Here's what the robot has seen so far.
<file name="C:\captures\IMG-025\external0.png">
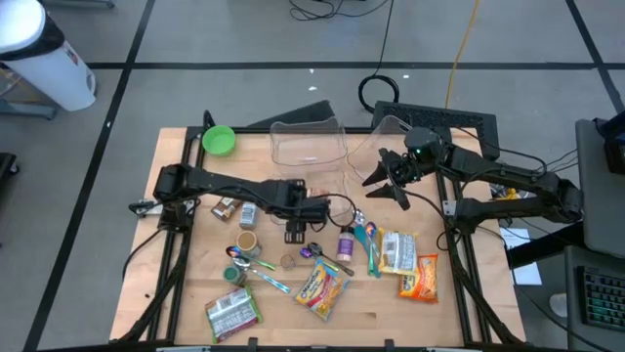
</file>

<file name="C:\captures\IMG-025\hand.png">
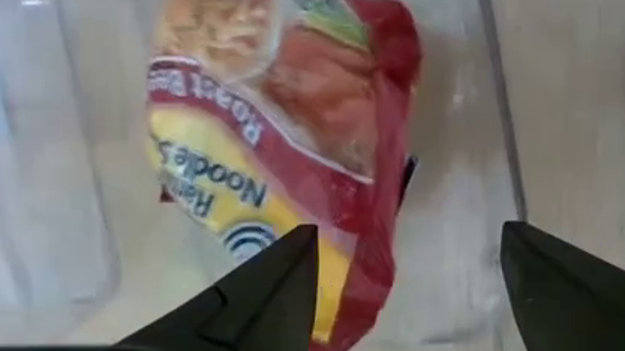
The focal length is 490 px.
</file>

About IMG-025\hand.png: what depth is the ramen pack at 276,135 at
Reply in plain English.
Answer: Seen from the camera, the ramen pack at 276,135 lies at a depth of 5 inches.
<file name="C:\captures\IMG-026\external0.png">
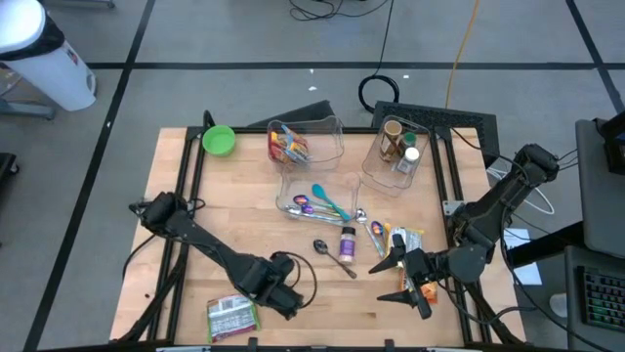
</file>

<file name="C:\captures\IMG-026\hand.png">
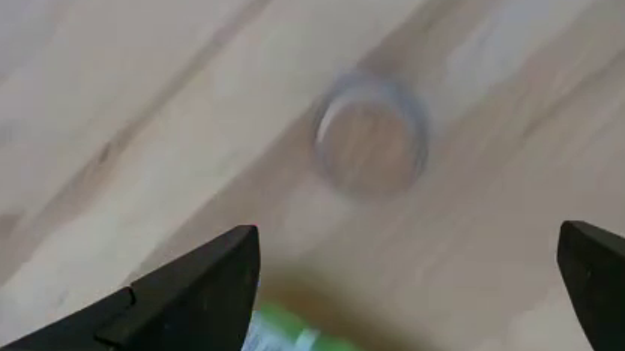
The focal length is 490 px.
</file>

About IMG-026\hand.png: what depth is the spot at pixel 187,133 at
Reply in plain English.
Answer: The depth of the spot at pixel 187,133 is 8 inches.
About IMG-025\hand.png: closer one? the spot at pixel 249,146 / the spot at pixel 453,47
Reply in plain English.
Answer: Measured from the camera, the closer of the spot at pixel 249,146 and the spot at pixel 453,47 is the spot at pixel 249,146.
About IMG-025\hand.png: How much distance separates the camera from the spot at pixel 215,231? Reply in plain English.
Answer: In camera coordinates, the spot at pixel 215,231 has a depth of 6 inches.
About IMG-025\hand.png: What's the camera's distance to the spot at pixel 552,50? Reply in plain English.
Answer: The distance from the camera to the spot at pixel 552,50 comes out to 7 inches.
